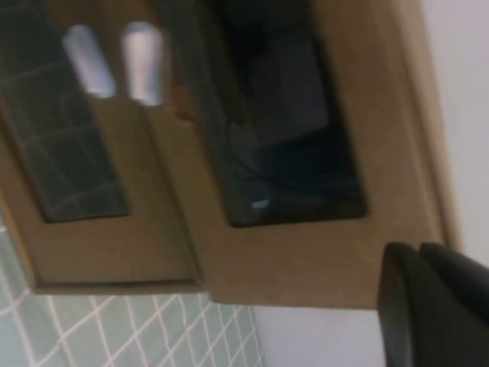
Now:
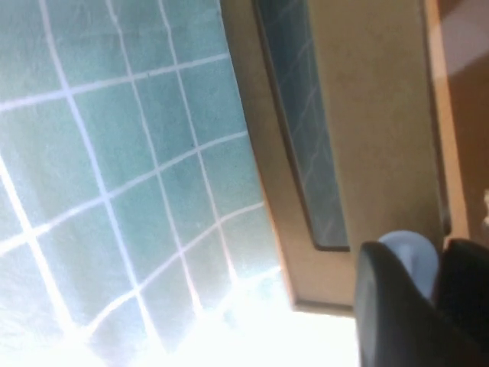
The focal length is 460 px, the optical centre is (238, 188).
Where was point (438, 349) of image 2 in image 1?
on the gripper
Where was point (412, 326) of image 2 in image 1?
on the gripper
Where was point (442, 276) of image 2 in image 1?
on the gripper
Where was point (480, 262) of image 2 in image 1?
on the gripper
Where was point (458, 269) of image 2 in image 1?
on the gripper
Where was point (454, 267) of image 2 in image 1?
on the gripper
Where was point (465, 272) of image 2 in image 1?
on the gripper
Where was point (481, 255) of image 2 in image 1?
on the gripper
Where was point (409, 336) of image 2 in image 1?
on the gripper
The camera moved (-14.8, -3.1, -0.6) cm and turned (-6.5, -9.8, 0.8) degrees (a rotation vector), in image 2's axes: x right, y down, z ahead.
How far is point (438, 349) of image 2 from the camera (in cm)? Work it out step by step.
Match in image 1: it moves with the camera, so can't triangulate
Depth ≈ 6.0 cm
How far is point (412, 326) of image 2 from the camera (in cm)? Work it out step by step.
Match in image 1: it moves with the camera, so can't triangulate
Depth ≈ 7.0 cm
